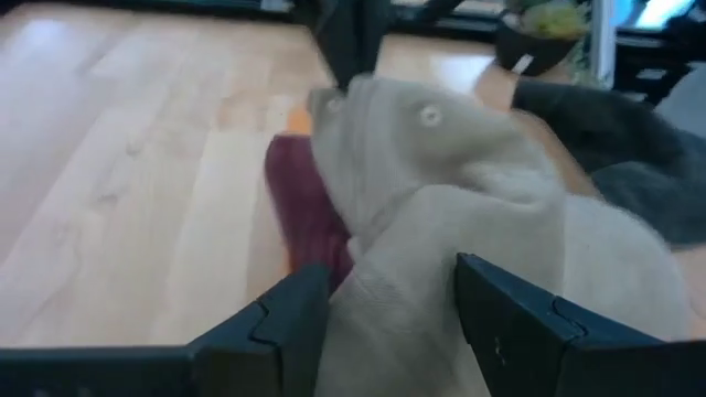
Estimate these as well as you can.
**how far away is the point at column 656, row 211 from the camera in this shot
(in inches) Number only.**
10.1

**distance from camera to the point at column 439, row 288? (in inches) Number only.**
4.1

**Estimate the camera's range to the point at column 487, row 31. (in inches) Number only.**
19.9

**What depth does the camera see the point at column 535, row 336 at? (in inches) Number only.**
2.6

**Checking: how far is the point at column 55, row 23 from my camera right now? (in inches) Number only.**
15.6

